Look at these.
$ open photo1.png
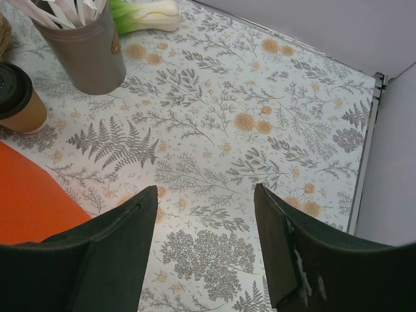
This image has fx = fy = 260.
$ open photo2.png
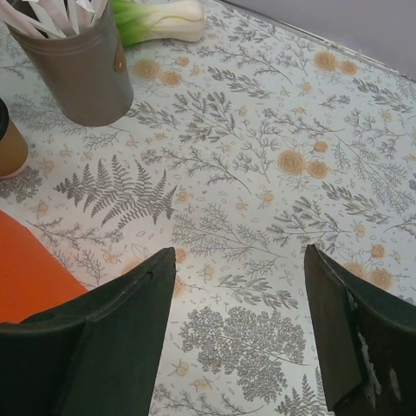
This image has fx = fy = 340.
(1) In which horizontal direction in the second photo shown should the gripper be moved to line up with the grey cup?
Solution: left
